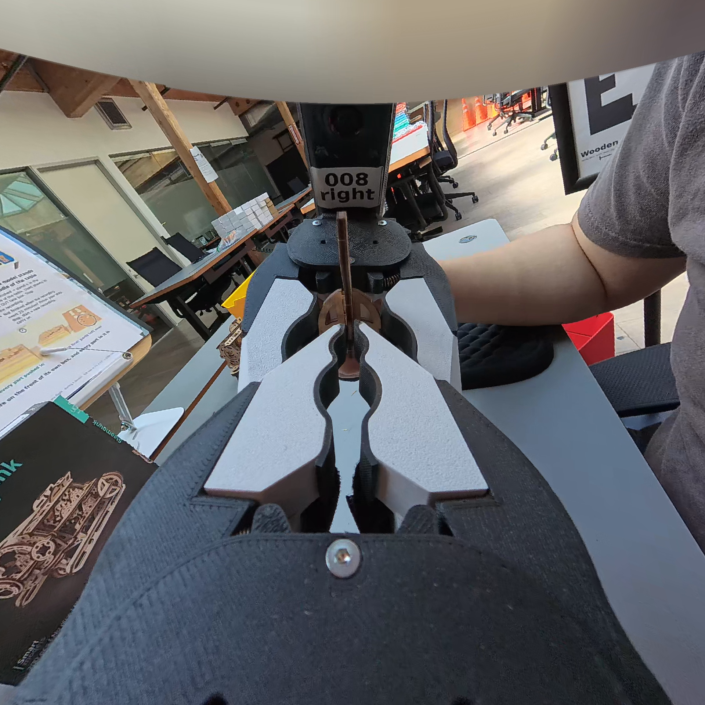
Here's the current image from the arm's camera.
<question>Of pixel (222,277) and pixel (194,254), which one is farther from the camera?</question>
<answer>Pixel (194,254).</answer>
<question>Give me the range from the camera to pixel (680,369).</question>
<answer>About 0.6 ft.</answer>
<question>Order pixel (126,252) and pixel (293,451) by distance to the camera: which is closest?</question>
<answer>Pixel (293,451).</answer>
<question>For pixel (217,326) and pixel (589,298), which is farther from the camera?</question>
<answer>Pixel (217,326).</answer>
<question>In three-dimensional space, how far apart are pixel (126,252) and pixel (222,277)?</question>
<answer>About 8.3 ft.</answer>
